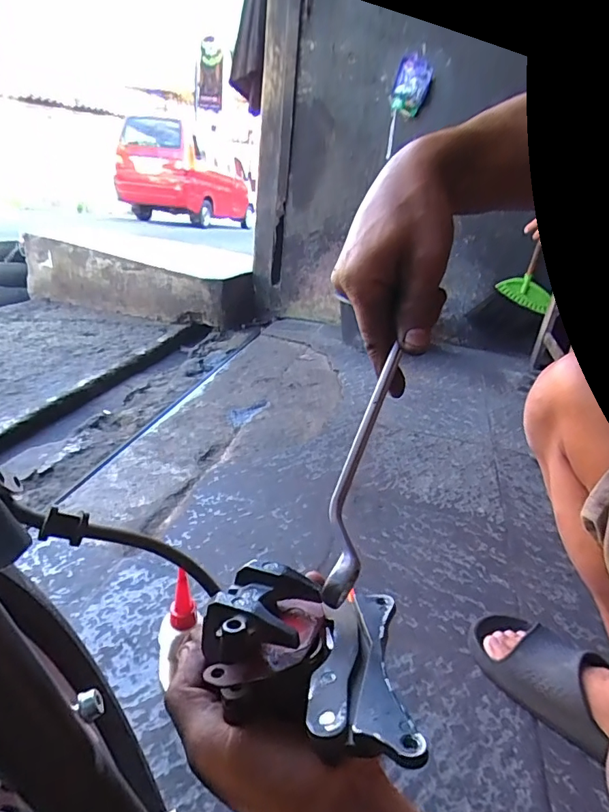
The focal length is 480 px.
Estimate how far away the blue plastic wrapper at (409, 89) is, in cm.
152.0
